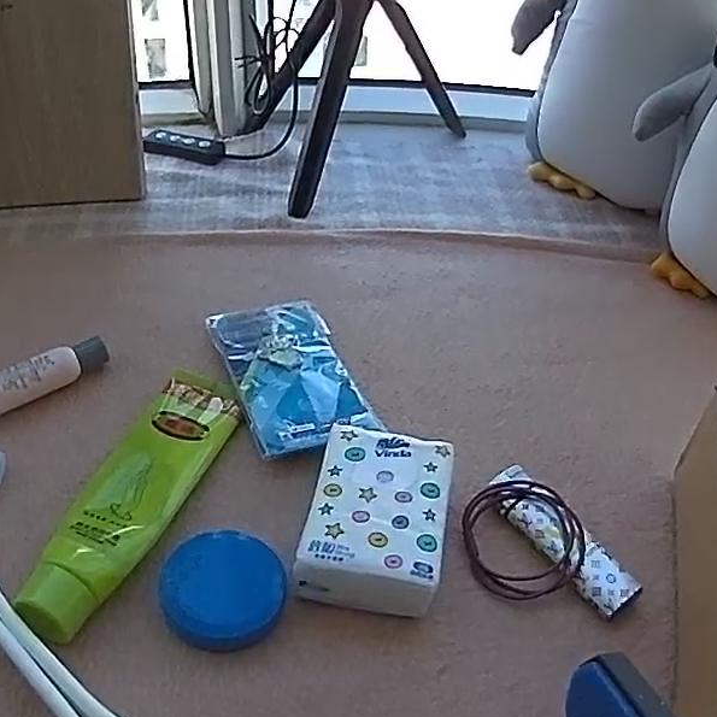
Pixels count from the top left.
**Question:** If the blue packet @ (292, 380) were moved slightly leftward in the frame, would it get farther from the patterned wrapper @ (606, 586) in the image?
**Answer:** yes

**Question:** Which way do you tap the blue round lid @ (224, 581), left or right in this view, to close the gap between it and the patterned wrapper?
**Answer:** right

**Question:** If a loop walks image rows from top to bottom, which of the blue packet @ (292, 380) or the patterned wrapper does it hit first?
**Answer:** the blue packet

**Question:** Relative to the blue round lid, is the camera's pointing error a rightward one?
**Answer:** yes

